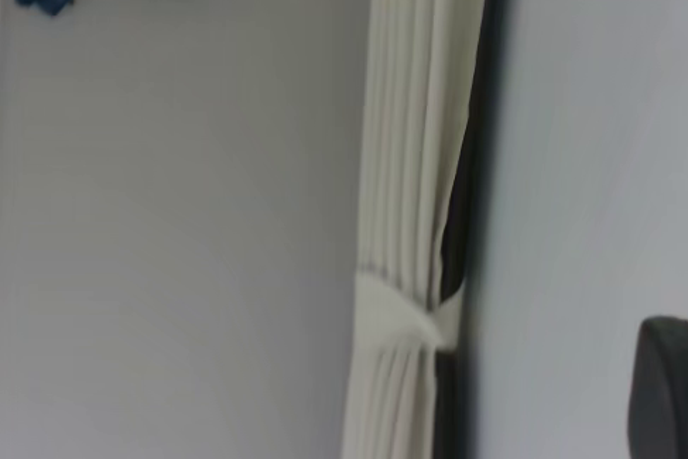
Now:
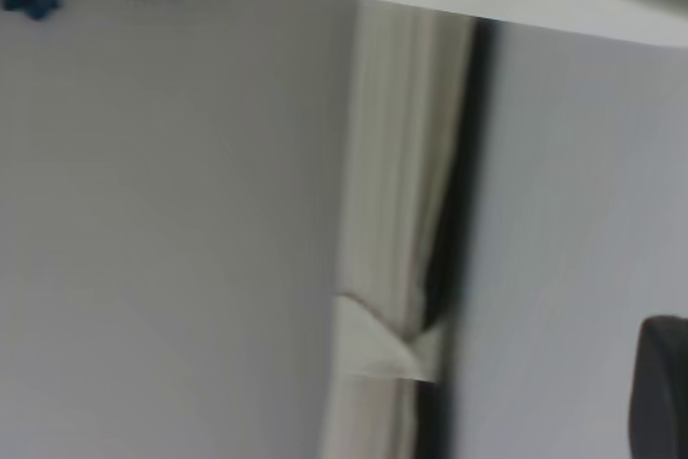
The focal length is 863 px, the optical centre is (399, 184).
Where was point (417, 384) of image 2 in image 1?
[437, 352]
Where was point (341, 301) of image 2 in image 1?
[359, 277]
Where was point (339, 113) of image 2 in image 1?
[350, 98]
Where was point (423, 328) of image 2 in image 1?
[441, 296]
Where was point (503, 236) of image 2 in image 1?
[519, 198]
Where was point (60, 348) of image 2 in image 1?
[84, 336]
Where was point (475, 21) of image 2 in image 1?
out of view
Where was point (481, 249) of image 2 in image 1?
[496, 214]
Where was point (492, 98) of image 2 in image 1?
[502, 67]
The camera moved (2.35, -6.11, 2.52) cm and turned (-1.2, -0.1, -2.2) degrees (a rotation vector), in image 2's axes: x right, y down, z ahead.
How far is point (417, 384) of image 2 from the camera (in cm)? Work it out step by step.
Same point in image 1: (437, 352)
Lens distortion: small
Without the rotation = (437, 352) rotated by (1.2, 0.1, 2.2) degrees = (432, 335)
Shift in y = 335 − 384 = -49 px
Pixels from centre = 335 − 184 = 151 px
Depth = (focal length × move down − pixels from centre × move ahead) ÷ shift = (863 × (-6.11) − 151 × 2.52) ÷ (-49) = (-5272.93 − 380.52) ÷ (-49) = -5653.45 ÷ (-49) = 115.4 cm
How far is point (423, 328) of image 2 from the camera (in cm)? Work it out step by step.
Same point in image 1: (441, 296)
Lens distortion: small
Without the rotation = (441, 296) rotated by (1.2, 0.1, 2.2) degrees = (438, 279)
Shift in y = 279 − 328 = -49 px
Pixels from centre = 279 − 184 = 95 px
Depth = (focal length × move down − pixels from centre × move ahead) ÷ shift = (863 × (-6.11) − 95 × 2.52) ÷ (-49) = (-5272.93 − 239.4) ÷ (-49) = -5512.33 ÷ (-49) = 112.5 cm
